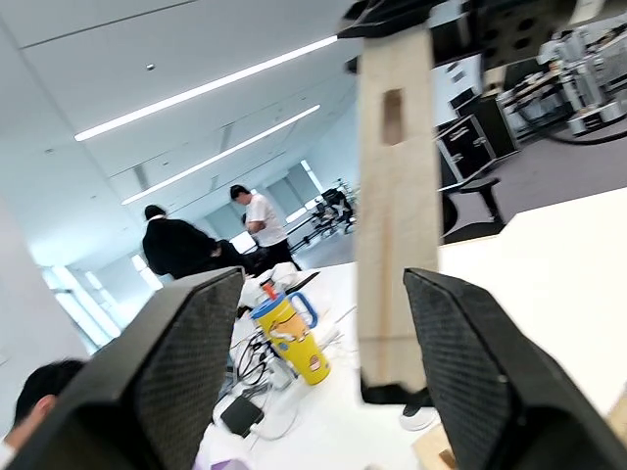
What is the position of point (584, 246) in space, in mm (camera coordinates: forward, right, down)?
(524, 467, -19)

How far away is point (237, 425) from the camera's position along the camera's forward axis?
0.684 meters

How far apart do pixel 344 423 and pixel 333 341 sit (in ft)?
0.971

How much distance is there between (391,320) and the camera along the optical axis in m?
0.122

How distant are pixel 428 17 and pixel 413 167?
0.355ft

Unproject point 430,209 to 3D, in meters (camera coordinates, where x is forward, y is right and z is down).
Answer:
(0.136, 0.050, -0.022)

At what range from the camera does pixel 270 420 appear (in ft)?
2.092

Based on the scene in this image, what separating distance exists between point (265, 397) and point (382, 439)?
401 mm

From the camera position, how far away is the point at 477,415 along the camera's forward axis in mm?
60

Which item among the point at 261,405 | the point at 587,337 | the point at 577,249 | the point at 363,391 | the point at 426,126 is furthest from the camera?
the point at 261,405

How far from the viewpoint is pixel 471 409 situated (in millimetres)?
62

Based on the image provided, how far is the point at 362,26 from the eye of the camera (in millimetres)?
189

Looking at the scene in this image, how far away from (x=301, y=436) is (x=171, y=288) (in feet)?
1.836

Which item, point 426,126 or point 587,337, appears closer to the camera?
point 426,126

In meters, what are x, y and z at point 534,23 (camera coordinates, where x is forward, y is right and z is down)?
(0.177, 0.129, -0.142)

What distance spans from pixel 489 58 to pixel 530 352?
0.215 m

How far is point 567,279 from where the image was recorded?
0.479m

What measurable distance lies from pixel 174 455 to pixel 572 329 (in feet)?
1.635

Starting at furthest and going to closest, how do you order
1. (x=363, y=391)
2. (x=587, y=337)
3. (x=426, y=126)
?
(x=587, y=337)
(x=426, y=126)
(x=363, y=391)

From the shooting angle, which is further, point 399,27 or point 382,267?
point 399,27

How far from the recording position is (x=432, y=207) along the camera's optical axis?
136mm

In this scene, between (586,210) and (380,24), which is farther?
(586,210)

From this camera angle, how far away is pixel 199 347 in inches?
2.74
